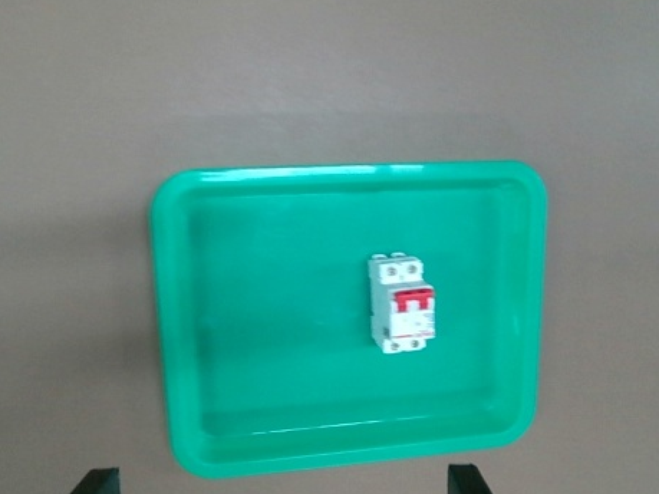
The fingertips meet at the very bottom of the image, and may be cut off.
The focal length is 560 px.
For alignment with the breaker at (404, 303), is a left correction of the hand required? Nope
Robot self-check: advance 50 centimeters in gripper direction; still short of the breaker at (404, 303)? Nope
